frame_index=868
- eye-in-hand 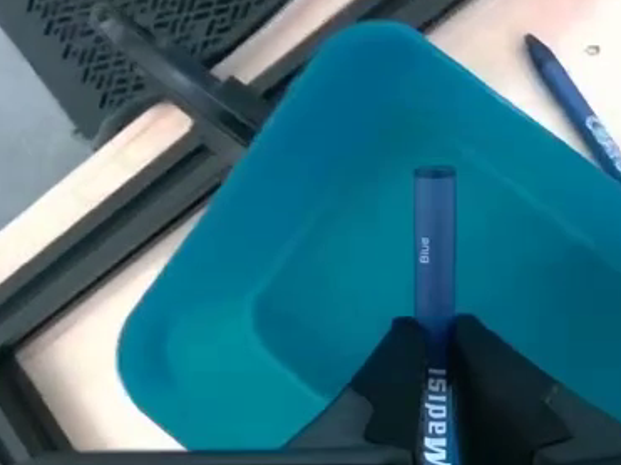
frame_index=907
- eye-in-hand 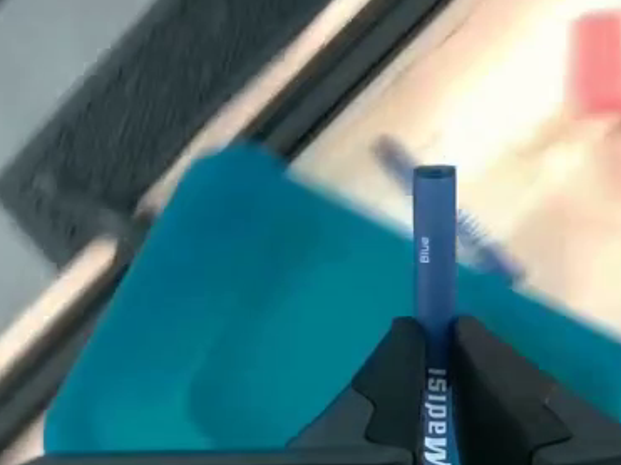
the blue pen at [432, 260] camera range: 8.9 cm
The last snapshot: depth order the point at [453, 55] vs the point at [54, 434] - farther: the point at [453, 55]
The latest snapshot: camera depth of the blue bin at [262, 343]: 24.4 cm
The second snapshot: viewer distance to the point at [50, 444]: 19.2 cm
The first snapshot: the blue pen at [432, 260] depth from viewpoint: 9.0 cm
